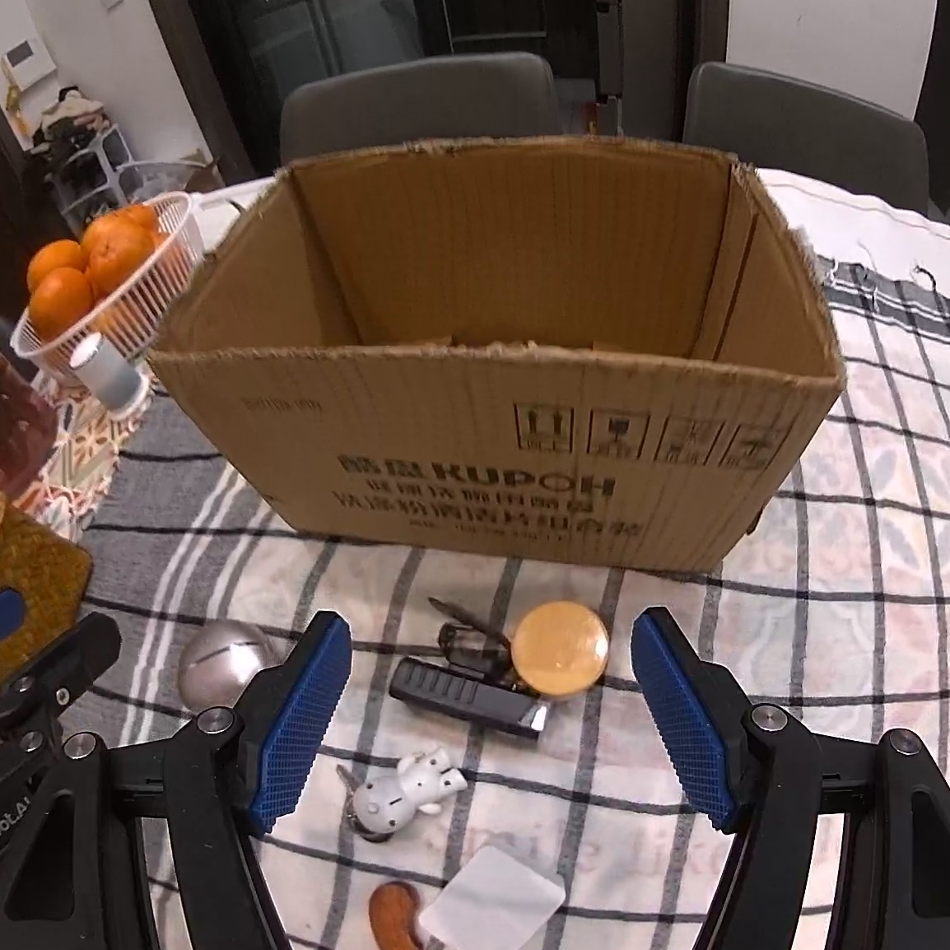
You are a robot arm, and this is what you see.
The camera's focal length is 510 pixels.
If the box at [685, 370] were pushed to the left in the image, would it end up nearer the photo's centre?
Yes.
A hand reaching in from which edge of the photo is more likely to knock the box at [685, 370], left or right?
Right.
